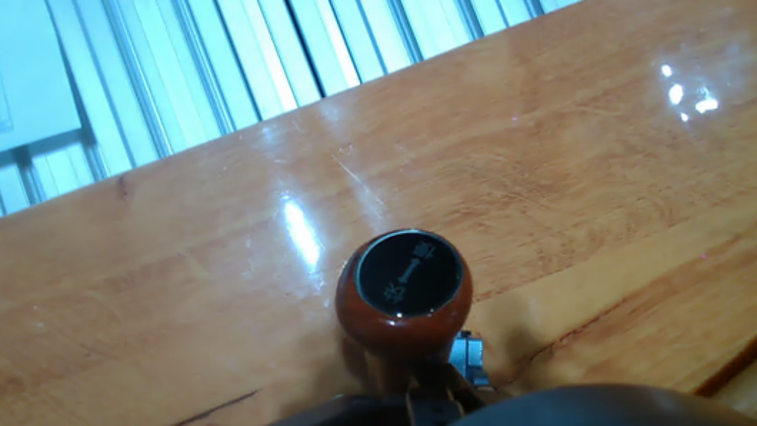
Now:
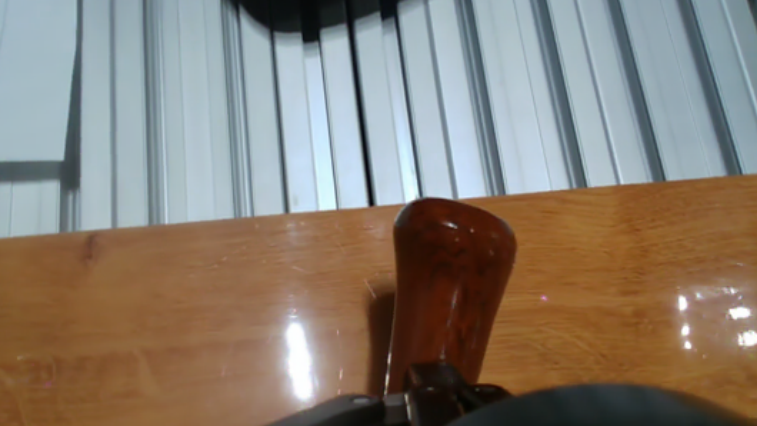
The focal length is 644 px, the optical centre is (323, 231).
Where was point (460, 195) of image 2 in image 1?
[389, 69]
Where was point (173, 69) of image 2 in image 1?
[136, 26]
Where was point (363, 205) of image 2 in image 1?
[316, 97]
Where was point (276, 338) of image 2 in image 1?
[278, 215]
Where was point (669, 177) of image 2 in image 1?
[546, 8]
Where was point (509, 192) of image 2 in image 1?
[425, 56]
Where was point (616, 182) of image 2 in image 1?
[505, 24]
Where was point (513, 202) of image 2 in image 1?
[431, 64]
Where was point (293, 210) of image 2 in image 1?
[264, 117]
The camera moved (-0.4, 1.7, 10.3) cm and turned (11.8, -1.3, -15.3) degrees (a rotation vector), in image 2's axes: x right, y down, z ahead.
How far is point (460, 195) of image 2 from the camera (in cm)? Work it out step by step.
Same point in image 1: (389, 69)
Lens distortion: small
Without the rotation = (389, 69) rotated by (-11.8, 1.3, 15.3) degrees = (424, 227)
Parallax in x = 424 - 460 = -36 px
Pixels from centre = 424 - 323 = 101 px
Depth = (focal length * move right - pixels from centre * move ahead) / parallax = (644 * (-0.4) - 101 * 10.3) / (-36) = (-257.6 - 1040.3) / (-36) = -1297.9 / (-36) = 36.1 cm
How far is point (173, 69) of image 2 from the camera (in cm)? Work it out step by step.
Same point in image 1: (136, 26)
Lens distortion: small
Without the rotation = (136, 26) rotated by (-11.8, 1.3, 15.3) degrees = (201, 127)
Parallax in y = 127 - 69 = 58 px
Pixels from centre = 127 - 231 = -104 px
Depth = (focal length * move down - pixels from centre * move ahead) / parallax = (644 * 1.7 - (-104) * 10.3) / 58 = (1094.8 - (-1071.2)) / 58 = 2166 / 58 = 37.3 cm
